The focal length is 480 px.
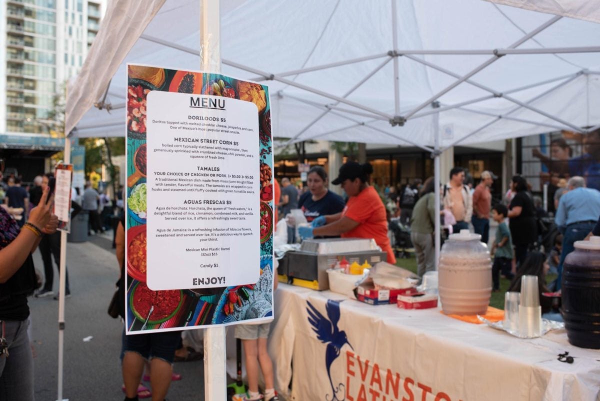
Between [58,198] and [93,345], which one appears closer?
[58,198]

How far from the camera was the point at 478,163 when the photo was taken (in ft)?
89.6

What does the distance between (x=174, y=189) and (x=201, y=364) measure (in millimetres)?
3925

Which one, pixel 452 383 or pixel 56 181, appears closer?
pixel 452 383

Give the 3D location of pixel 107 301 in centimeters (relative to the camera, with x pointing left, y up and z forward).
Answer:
(309, -161, 776)

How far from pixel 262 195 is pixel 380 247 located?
3.08 metres

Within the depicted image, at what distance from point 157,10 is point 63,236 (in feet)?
8.19

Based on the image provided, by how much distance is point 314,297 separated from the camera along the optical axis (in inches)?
142

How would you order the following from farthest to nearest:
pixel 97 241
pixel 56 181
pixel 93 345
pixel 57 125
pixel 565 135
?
pixel 57 125, pixel 565 135, pixel 97 241, pixel 93 345, pixel 56 181

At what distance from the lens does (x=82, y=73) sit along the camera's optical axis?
3.66 meters

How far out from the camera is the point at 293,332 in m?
3.85

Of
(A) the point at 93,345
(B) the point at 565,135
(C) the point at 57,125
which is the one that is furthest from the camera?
(C) the point at 57,125

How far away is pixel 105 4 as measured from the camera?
319 centimetres

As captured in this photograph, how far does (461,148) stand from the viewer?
25781 mm

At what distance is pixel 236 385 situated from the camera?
4.01 meters

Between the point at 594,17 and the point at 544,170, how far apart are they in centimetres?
2287

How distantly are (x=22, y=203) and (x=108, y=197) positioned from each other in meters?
9.77

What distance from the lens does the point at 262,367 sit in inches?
150

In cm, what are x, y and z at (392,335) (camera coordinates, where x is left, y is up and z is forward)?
(-53, -78, 281)

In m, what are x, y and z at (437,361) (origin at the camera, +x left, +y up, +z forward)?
(-0.71, -0.83, 2.50)

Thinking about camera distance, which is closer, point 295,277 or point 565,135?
point 295,277

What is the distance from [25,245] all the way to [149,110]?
110 centimetres

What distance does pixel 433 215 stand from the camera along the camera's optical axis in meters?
7.32
